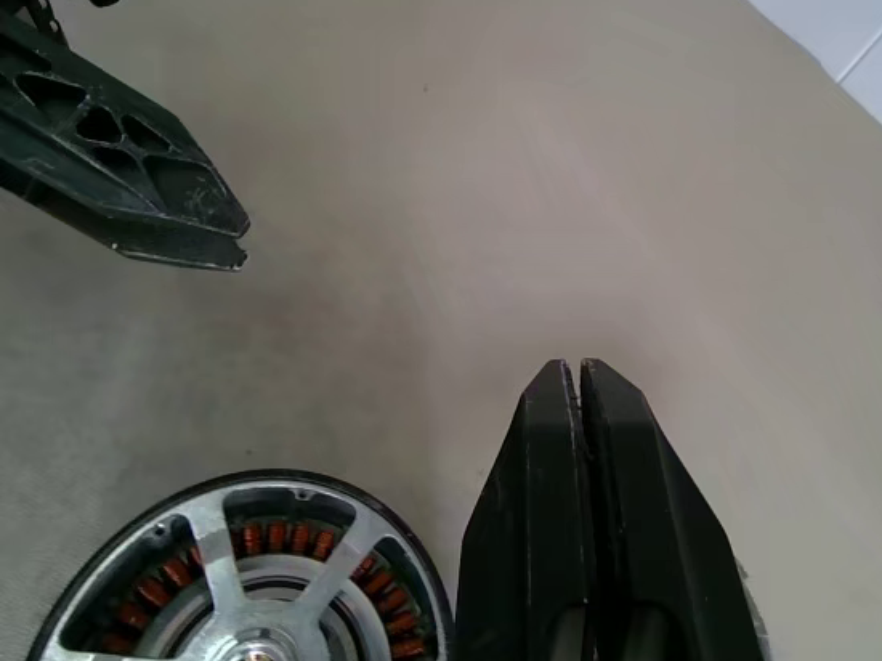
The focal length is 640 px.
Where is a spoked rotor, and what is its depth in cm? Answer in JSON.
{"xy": [242, 588], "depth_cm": 13.4}
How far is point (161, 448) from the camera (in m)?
0.177
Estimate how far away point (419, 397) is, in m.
0.220
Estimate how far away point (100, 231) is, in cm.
11.0
